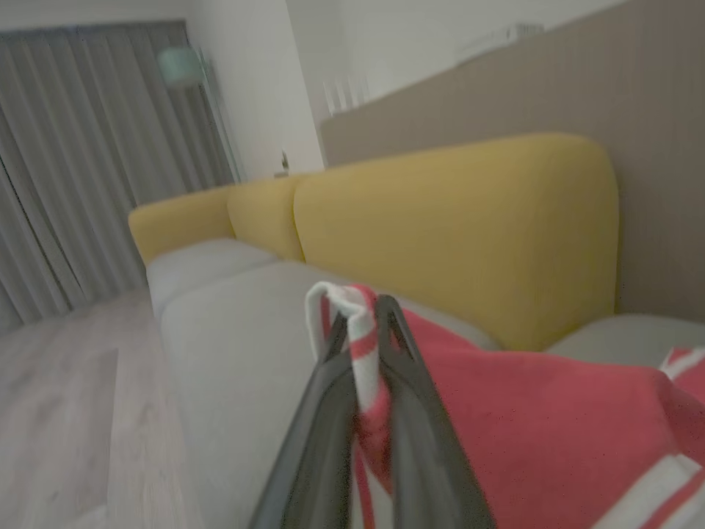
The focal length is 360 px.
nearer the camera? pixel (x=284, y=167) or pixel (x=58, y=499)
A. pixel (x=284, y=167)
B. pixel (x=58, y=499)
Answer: B. pixel (x=58, y=499)
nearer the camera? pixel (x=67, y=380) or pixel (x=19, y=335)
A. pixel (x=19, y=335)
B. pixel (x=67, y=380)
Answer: B. pixel (x=67, y=380)
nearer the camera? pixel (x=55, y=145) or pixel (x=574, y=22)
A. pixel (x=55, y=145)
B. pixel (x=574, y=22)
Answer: B. pixel (x=574, y=22)
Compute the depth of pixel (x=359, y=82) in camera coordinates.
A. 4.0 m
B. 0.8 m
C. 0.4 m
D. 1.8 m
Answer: D. 1.8 m
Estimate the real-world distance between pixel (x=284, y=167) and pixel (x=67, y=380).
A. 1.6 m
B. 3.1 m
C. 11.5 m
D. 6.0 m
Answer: A. 1.6 m
